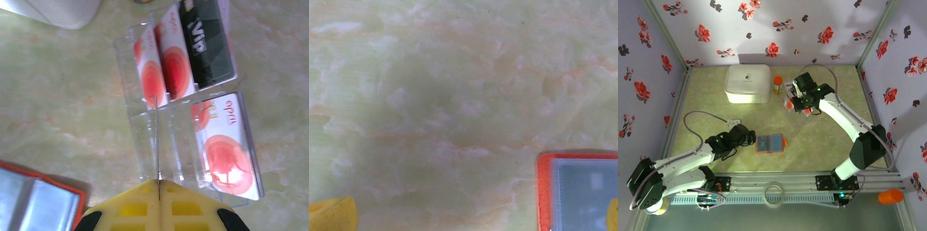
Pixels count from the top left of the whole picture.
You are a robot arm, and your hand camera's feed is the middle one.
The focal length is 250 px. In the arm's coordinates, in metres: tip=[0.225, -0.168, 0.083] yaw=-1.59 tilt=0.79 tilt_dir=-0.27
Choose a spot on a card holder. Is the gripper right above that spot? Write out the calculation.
Card holder: at (587, 206)
Where the gripper would land: (455, 188)
Gap right in the image ~ 0.087 m
Gap up in the image ~ -0.011 m
Image right, in the arm's axes = (cos(yaw), sin(yaw)) = (cos(-1.59), sin(-1.59)) = (-0.019, -1.000)
Image up, in the arm's axes = (-sin(yaw), cos(yaw)) = (1.000, -0.019)
Move = gap right * image right + gap up * image up = 0.087 * (-0.019, -1.000) + (-0.011) * (1.000, -0.019) = (-0.013, -0.087) m
Goal = tip + move = (0.225, -0.168) + (-0.013, -0.087) = (0.212, -0.255) m
Length of the move = sqrt((-0.013)**2 + (-0.087)**2) = 0.088 m
Lined up (within 0.02 m)? 0.088 >= 0.02, so no
